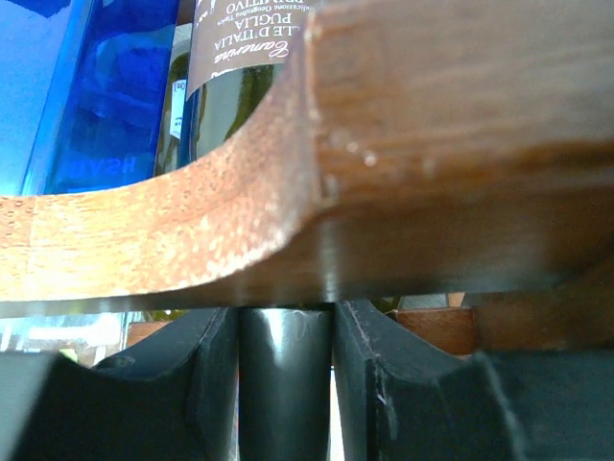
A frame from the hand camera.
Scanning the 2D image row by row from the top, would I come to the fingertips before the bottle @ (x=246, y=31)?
no
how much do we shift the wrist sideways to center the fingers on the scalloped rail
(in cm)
right: 2.1
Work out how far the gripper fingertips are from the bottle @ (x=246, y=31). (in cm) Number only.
8.4
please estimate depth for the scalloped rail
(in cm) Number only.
4.3
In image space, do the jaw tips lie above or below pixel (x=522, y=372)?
above
